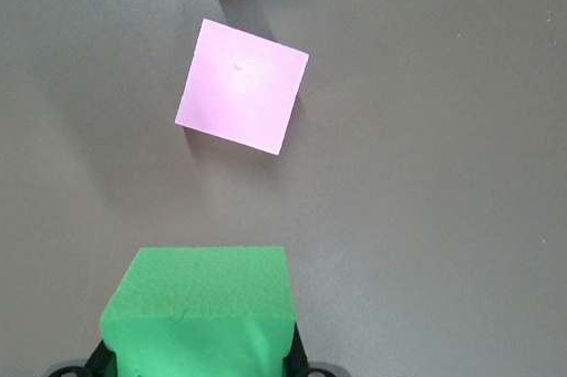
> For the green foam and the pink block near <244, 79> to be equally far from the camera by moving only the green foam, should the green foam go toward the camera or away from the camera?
away from the camera
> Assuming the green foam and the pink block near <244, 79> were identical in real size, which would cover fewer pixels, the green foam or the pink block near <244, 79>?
the pink block
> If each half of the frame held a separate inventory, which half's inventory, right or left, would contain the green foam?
left
